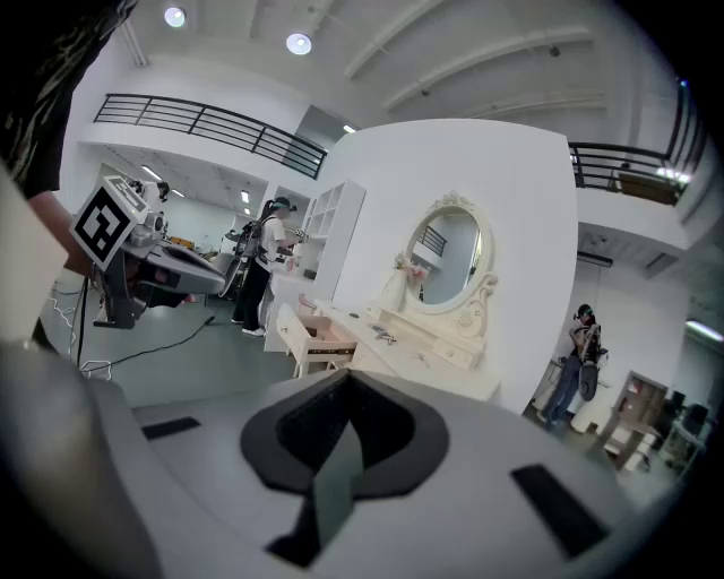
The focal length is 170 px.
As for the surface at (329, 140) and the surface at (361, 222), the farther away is the surface at (329, 140).
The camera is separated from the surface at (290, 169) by 10.1 ft.
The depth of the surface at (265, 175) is 9.4 ft.
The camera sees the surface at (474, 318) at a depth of 2.2 ft.
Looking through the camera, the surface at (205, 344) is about 4.1 ft away.
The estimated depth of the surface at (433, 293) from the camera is 3.0 ft.
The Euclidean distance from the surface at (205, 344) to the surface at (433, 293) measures 6.3 ft.
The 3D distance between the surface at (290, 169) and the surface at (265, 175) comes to 1.8 ft.
